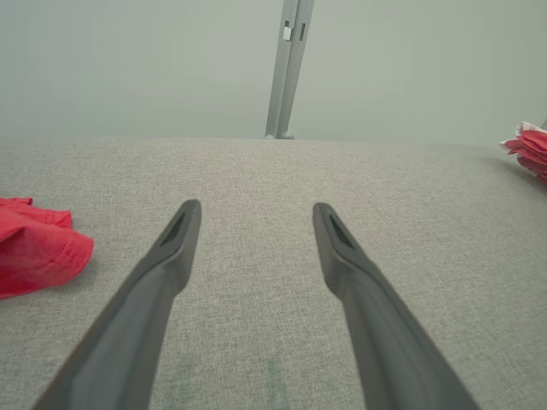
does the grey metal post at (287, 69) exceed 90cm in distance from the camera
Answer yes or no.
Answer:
no
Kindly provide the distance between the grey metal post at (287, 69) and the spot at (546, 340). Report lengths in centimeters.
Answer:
From the grey metal post at (287, 69) to the spot at (546, 340) it is 61.7cm.
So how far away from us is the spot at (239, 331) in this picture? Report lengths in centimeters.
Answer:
The image puts the spot at (239, 331) at a depth of 16.2cm.
